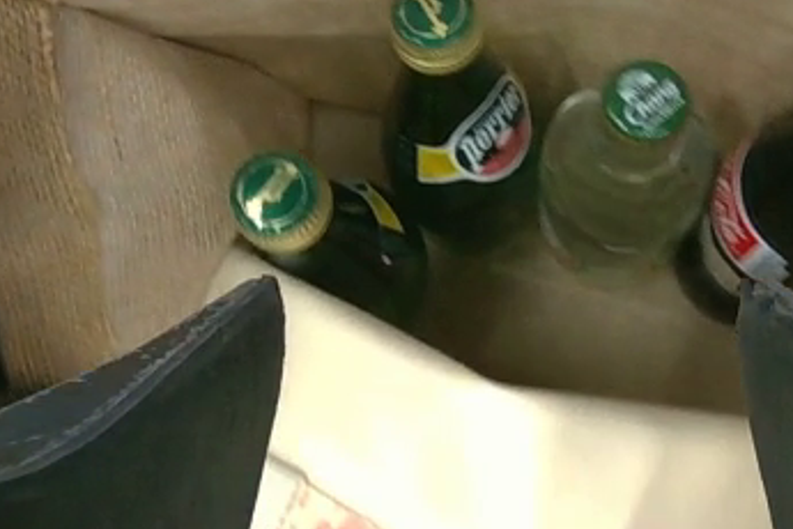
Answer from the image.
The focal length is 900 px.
### Say whether the Perrier bottle located at (460, 129) appears up or down from the bag located at (516, 497) in the image.
up

### Which lateral direction decreases the gripper's distance from the Perrier bottle located at (460, 129)?
left

### Does a 70 mm forward stroke of the gripper leave the fingertips short of the Perrier bottle located at (460, 129)? Write 1 for yes and 0 for no.
1

### So if the arm pushes the gripper 50 mm forward, do the fingertips end up past the bag located at (516, 497) or not? Write 1 for yes and 0 for no.
1

